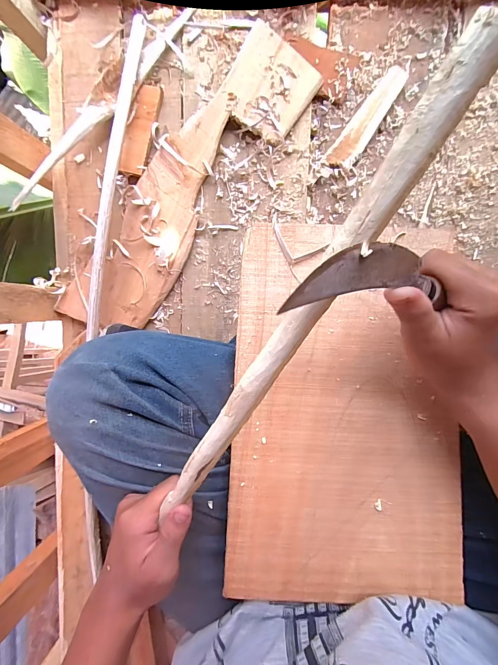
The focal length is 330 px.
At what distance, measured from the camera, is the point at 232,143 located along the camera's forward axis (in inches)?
17.93

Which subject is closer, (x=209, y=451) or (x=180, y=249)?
(x=209, y=451)

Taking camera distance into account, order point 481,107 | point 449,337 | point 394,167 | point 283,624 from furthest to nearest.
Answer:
point 481,107 > point 283,624 > point 449,337 > point 394,167

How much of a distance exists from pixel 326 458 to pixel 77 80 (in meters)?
0.589

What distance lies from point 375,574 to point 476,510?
0.360ft

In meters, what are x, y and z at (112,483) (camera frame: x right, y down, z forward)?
(-0.122, 0.134, 0.293)

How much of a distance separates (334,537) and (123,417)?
0.675ft

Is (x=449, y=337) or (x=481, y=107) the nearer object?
(x=449, y=337)

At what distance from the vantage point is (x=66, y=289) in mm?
481

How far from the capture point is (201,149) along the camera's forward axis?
0.441 m

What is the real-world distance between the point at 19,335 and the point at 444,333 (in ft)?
6.258

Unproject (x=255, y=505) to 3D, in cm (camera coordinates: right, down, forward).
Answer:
(0.6, 14.7, 28.0)

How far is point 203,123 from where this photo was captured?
0.438 meters

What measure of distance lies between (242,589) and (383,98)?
57.0 centimetres

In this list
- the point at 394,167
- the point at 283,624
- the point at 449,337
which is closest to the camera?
the point at 394,167

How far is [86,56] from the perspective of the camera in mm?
461

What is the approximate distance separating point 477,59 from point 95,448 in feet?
1.073

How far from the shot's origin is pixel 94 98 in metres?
0.433

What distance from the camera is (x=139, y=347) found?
300 millimetres

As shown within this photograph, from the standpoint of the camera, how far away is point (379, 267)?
0.164 m

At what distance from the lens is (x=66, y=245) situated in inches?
19.14

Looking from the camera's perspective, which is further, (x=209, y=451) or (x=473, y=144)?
(x=473, y=144)

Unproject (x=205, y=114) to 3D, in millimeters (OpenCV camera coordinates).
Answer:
(-58, -289, 436)
